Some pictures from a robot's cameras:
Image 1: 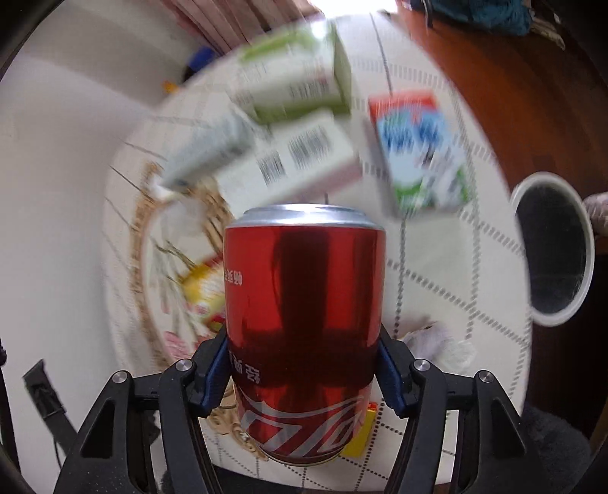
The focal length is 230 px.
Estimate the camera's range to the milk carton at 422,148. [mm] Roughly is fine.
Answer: It's 114 mm away.
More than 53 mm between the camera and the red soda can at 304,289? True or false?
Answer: true
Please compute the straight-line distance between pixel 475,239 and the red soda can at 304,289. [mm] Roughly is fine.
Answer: roughly 125 mm
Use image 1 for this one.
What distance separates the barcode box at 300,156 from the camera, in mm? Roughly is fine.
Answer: Roughly 132 mm.
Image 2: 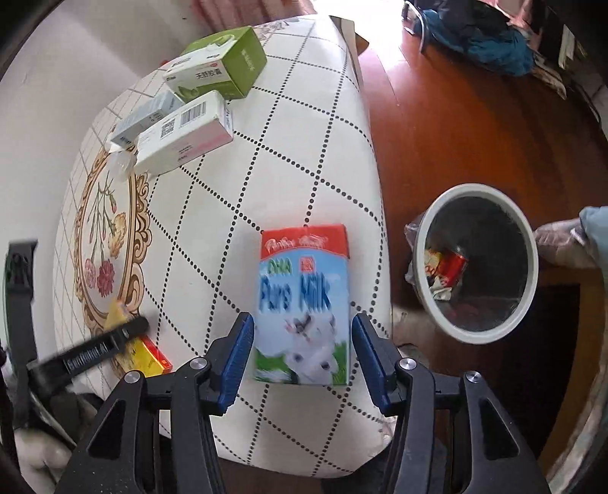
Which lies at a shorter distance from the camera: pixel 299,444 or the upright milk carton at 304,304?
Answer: the upright milk carton at 304,304
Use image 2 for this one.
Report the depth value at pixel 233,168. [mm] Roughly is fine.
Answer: The depth is 182 mm.
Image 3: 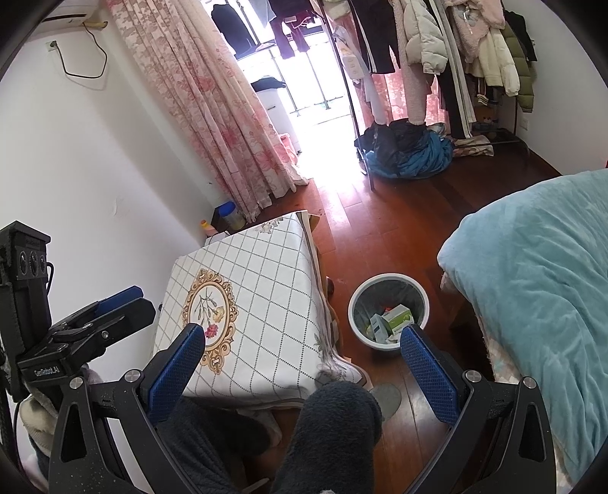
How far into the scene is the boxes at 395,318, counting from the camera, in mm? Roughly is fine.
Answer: Roughly 699 mm.
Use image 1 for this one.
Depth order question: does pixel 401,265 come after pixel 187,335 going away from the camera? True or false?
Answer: false
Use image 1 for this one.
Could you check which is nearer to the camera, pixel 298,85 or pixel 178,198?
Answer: That would be pixel 298,85.
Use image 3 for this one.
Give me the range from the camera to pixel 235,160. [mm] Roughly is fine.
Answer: It's 1370 mm away.
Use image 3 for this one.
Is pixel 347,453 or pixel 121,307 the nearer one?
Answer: pixel 121,307
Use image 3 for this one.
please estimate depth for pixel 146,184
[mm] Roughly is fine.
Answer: 1065 mm.
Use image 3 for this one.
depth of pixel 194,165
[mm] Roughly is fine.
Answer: The depth is 1524 mm.
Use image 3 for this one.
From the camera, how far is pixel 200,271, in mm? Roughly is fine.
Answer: Looks like 790 mm.
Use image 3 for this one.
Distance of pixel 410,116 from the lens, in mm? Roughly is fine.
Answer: Roughly 1063 mm from the viewpoint.
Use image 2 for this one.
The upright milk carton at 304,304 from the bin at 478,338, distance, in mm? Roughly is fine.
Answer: Close to 314 mm.
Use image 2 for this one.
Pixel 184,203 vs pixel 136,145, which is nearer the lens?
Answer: Looks like pixel 184,203.
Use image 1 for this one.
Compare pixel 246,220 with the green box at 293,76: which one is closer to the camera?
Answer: Pixel 246,220.
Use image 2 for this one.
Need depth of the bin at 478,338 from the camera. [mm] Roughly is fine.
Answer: Maybe 259 mm.
